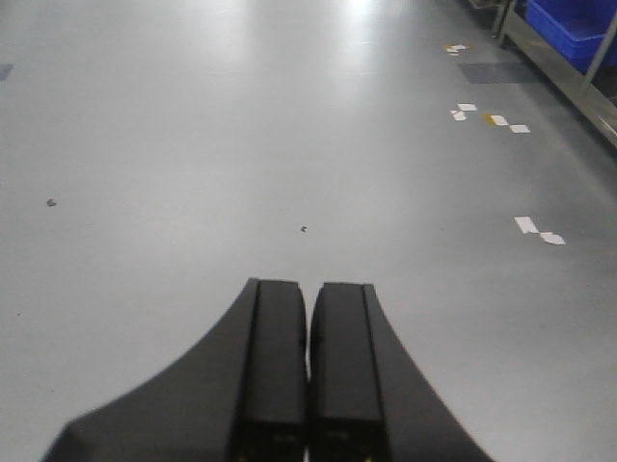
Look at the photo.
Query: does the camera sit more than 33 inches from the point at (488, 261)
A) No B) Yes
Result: B
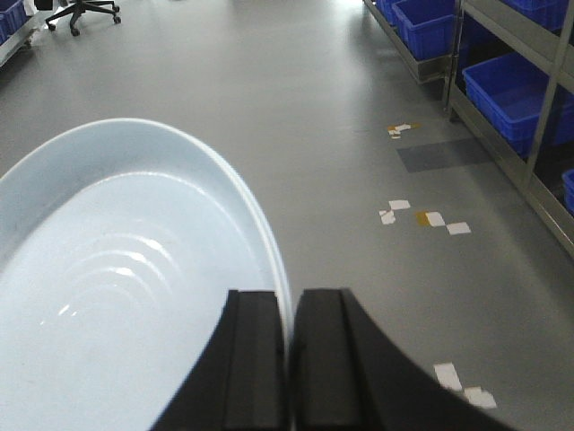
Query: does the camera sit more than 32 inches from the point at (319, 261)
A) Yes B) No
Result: A
